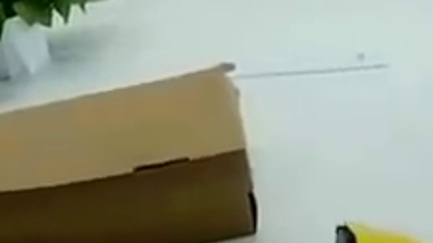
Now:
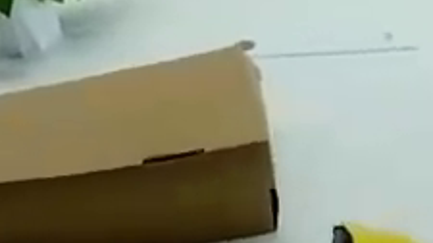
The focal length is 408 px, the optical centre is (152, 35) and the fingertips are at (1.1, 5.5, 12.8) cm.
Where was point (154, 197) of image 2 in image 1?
[144, 204]
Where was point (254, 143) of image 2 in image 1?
[234, 152]
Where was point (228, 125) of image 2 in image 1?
[210, 138]
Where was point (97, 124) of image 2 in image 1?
[89, 138]
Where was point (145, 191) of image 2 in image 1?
[135, 198]
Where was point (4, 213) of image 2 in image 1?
[1, 221]
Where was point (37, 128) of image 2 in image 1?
[33, 143]
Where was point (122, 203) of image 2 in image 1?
[113, 210]
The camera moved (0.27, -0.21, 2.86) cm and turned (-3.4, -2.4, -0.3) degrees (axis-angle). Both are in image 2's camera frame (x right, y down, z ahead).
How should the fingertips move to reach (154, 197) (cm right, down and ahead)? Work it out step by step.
Same point in image 1: (144, 204)
Lens distortion: too large to triangulate
Depth: about 26.0 cm
Right of the camera: about 0.1 cm
Down from the camera: about 10.9 cm
From the fingertips = (right, down, depth) - fingertips = (0.1, 10.9, 26.0) - (1.1, 5.5, 12.8) = (-1.0, 5.4, 13.2) cm
Would the fingertips close on that exact spot? no
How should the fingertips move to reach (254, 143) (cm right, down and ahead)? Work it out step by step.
Same point in image 1: (234, 152)
Lens distortion: small
Without the rotation = (234, 152) rotated by (3.4, 2.4, 0.3) degrees = (250, 128)
Parallax in y = 128 - 143 = -15 px
Pixels from centre = 128 - 35 = 93 px
Depth = (focal length * move down - pixels from centre * move ahead) / parallax = (408 * (-0.21) - 93 * 2.86) / (-15) = (-85.68 - 265.98) / (-15) = -351.66 / (-15) = 23.4 cm
Right of the camera: about 6.2 cm
Down from the camera: about 6.5 cm
From the fingertips = (right, down, depth) - fingertips = (6.2, 6.5, 23.4) - (1.1, 5.5, 12.8) = (5.1, 1.0, 10.6) cm
Would the fingertips close on that exact spot? no
